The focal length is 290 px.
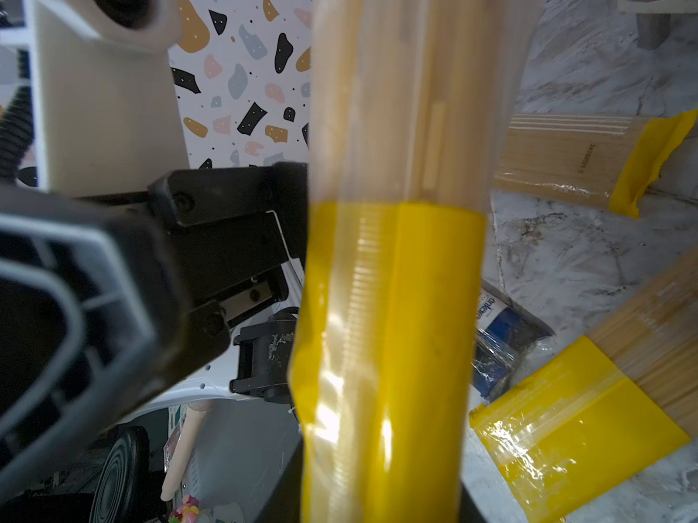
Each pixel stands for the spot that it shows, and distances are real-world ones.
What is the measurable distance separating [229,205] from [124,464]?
4.054ft

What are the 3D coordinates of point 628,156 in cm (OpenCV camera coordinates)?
(23.7, -8.3, 23.1)

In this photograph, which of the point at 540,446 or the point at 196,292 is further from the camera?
the point at 540,446

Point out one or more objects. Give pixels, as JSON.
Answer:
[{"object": "yellow-ended spaghetti bag", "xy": [391, 294]}]

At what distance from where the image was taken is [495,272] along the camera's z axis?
0.31 metres

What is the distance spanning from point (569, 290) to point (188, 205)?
11.97 inches

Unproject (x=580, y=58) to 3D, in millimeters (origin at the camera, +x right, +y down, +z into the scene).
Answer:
(258, -212, 307)

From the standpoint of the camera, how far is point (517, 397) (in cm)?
24.3

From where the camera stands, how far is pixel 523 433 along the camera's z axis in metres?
0.23

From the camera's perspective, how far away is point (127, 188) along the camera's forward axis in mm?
118

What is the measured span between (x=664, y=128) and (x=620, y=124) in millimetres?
30

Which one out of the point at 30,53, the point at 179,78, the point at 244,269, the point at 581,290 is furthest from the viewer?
the point at 179,78

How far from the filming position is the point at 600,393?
20.5 centimetres

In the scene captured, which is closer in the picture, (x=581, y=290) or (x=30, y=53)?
(x=30, y=53)

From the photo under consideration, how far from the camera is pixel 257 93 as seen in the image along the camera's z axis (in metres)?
0.49

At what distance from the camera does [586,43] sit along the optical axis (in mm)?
307

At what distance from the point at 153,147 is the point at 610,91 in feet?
1.29

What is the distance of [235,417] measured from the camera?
1.929 ft
